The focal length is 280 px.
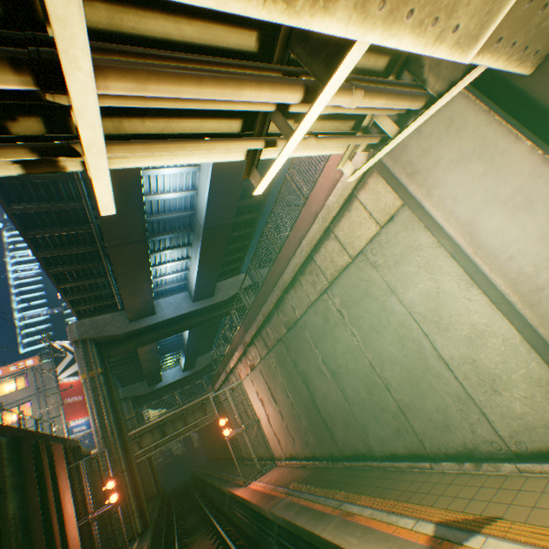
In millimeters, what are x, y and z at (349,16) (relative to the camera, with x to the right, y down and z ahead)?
(451, -1542, 1660)

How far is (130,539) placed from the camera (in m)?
17.1

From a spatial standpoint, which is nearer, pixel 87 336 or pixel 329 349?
pixel 329 349

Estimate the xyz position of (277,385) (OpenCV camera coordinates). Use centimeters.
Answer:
(12, 522, 1303)

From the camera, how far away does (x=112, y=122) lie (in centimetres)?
280

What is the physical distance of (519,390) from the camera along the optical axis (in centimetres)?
454

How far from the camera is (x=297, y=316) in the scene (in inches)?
385

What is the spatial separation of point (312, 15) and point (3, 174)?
2.89 metres

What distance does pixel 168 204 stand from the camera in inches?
663

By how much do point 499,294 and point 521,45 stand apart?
307 centimetres

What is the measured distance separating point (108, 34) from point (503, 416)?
742 centimetres

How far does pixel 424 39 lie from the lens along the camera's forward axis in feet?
6.74

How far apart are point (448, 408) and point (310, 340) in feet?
14.8

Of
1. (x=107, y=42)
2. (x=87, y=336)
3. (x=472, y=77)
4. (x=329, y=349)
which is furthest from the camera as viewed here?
(x=87, y=336)

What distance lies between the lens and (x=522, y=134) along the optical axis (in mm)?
3161

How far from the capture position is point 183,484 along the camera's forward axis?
145ft

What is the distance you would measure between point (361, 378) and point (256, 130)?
22.8 ft

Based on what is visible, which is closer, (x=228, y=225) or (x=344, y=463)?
(x=344, y=463)

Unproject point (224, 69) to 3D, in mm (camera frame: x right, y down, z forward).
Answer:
(-431, -1752, 2376)

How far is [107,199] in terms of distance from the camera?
2.70 metres

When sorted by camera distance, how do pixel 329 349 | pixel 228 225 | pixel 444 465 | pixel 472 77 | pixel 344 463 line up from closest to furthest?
pixel 472 77 → pixel 444 465 → pixel 329 349 → pixel 344 463 → pixel 228 225

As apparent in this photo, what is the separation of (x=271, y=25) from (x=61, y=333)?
70.8m

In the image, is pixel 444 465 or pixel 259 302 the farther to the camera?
pixel 259 302
